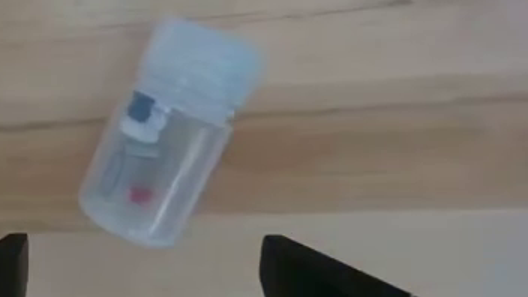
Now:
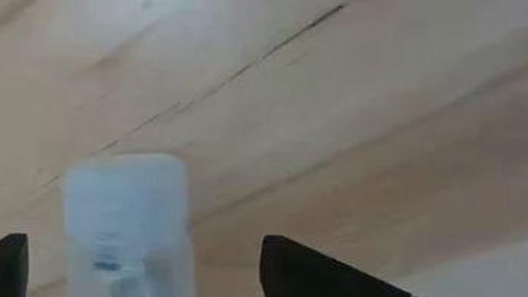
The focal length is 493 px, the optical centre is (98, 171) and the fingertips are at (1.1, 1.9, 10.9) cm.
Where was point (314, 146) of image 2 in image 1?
[334, 94]
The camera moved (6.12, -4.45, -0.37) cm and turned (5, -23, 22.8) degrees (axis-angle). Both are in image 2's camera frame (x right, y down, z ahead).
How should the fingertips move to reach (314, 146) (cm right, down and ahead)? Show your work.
In image 1: (334, 94)
Lens distortion: small
With the camera's turn undone = (334, 94) rotated by (-5, 23, -22.8) degrees = (575, -39)
Shift in x = 575 - 314 = 261 px
Pixels from centre = 575 - 98 = 477 px
Depth = (focal length × move right - pixels from centre × move ahead) / shift = (493 × 6.12 - 477 × (-0.37)) / 261 = (3017.16 - (-176.49)) / 261 = 3193.65 / 261 = 12.2 cm
Right of the camera = (x - centre x) × depth / focal length = (314 - 98) × 12.2 / 493 = 5.3 cm
Down from the camera = (y - centre y) × depth / focal length = (146 - 171) × 12.2 / 493 = -0.6 cm
From the fingertips = (right, down, depth) - fingertips = (5.3, -0.6, 12.2) - (1.1, 1.9, 10.9) = (4.2, -2.5, 1.3) cm
Would closing now pinch that exact spot? no
